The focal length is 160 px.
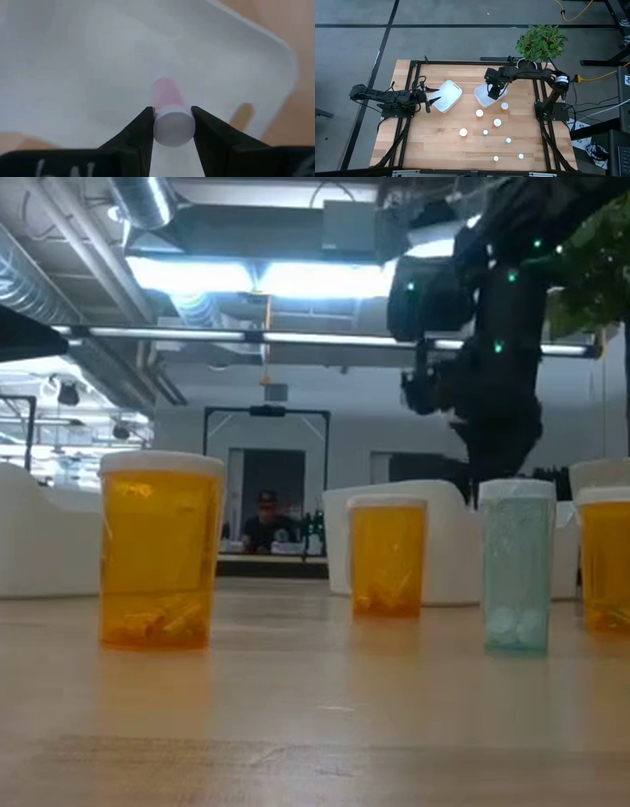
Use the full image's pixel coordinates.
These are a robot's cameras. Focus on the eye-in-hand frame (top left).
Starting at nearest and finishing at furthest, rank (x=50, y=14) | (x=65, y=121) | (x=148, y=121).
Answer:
(x=148, y=121)
(x=50, y=14)
(x=65, y=121)

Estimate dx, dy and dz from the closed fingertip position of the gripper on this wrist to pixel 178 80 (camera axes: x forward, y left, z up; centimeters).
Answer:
(6.3, -1.3, 2.7)

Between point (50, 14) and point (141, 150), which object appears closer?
point (141, 150)

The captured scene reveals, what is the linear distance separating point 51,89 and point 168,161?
0.503 ft

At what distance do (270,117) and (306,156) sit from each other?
188 millimetres

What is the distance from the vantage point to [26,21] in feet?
0.51

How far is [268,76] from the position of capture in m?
0.18

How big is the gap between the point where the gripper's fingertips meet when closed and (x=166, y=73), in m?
0.07

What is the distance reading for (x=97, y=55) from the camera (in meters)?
0.16

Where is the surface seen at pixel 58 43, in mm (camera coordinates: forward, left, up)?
(158, 98, 45)

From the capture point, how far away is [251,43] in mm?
172

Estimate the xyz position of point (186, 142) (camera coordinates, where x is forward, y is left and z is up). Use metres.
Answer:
(0.098, -0.018, -0.033)

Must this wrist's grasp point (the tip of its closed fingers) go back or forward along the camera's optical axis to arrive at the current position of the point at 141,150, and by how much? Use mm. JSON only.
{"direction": "back", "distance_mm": 44}

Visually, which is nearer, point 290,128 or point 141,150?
point 141,150

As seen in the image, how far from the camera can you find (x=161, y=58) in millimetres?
167

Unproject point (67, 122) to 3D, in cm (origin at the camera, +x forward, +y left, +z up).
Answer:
(17.7, 10.0, -3.7)

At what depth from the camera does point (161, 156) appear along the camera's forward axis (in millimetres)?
187

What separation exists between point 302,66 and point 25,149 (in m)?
0.33

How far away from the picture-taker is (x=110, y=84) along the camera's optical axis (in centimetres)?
16.9

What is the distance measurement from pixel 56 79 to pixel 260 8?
22.6 cm

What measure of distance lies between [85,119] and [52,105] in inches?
1.46

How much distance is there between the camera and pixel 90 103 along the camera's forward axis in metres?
0.17

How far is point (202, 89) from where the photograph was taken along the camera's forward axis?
0.17 metres

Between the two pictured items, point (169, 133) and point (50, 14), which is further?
point (50, 14)

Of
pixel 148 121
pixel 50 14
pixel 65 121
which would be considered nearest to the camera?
pixel 148 121

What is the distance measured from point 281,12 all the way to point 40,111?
280 mm

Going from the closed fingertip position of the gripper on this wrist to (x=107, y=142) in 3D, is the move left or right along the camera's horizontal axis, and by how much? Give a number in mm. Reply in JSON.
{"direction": "left", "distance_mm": 30}
